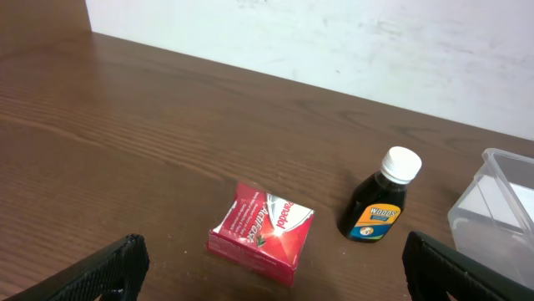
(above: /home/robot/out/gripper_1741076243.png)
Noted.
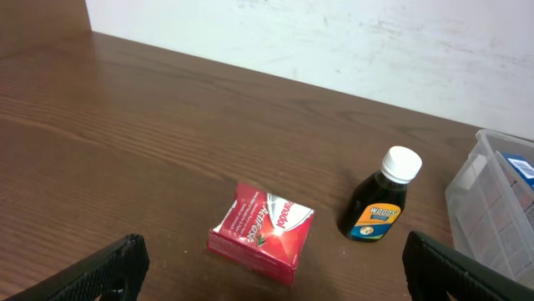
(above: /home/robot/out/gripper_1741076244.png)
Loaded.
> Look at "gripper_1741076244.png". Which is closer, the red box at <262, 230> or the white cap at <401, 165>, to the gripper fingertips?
The red box.
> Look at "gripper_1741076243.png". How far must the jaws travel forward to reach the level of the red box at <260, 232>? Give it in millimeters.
Around 118 mm.
